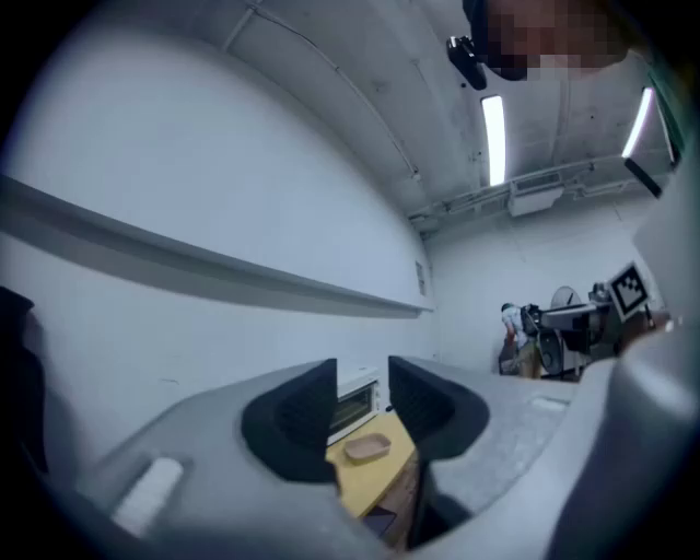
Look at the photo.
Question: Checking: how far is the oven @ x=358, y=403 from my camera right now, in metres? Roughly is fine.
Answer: Around 0.79 metres

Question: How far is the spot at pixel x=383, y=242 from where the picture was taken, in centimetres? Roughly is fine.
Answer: Around 178 centimetres

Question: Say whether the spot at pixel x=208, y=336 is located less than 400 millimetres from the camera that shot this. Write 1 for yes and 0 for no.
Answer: 0

